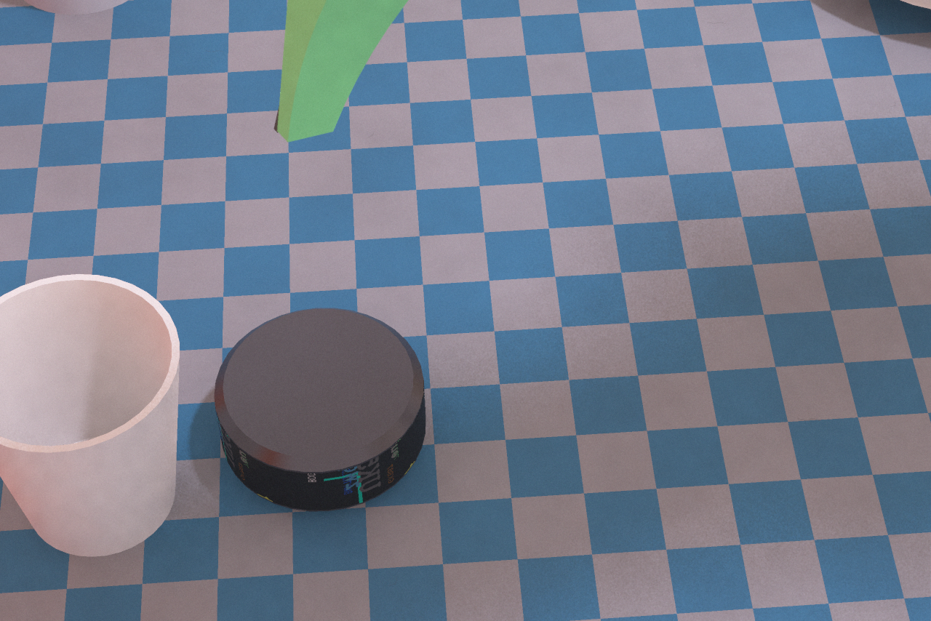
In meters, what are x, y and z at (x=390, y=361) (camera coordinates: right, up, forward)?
(-0.030, -0.021, 0.777)

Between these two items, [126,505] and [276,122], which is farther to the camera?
[126,505]

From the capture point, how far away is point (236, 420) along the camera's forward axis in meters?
0.759

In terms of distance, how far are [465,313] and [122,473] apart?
190 mm

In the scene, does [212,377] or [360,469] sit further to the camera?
[212,377]

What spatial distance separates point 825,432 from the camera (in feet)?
2.606

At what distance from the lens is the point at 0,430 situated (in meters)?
0.748

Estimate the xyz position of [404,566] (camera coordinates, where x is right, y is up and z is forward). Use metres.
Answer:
(-0.024, -0.101, 0.754)

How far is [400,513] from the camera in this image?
77.1 cm

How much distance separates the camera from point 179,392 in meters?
0.813

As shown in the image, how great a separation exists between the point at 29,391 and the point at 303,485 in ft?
0.382

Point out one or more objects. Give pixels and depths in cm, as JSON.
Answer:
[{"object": "cup", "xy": [83, 391], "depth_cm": 77.6}]

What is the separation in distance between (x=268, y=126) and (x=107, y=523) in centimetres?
25.3

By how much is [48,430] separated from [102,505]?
67 millimetres

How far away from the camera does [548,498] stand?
0.774 metres

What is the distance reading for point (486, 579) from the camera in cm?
75.0

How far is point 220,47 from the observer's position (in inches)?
37.66

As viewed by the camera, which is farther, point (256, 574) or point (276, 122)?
point (256, 574)
